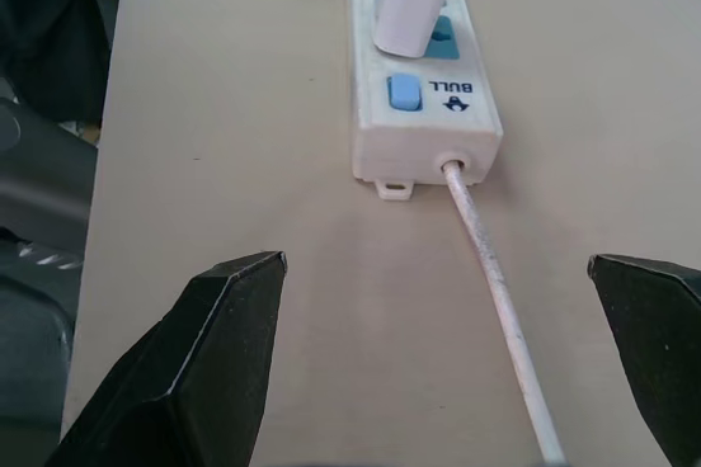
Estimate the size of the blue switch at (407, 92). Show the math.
Real size: about 1.2 cm
Opposite edges: (389, 92), (420, 92)
Apparent size = 420 - 389 = 31 px
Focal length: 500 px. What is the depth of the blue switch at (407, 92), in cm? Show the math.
Distance from the camera = focal length * real size / apparent size = 500 * 1.2 / 31 = 19.4 cm
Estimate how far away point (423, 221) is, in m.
0.215
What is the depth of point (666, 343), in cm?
7.8
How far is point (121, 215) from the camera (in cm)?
18.8
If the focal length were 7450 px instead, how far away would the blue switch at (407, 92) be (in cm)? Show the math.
Distance from the camera = focal length * real size / apparent size = 7450 * 1.2 / 31 = 288.4 cm
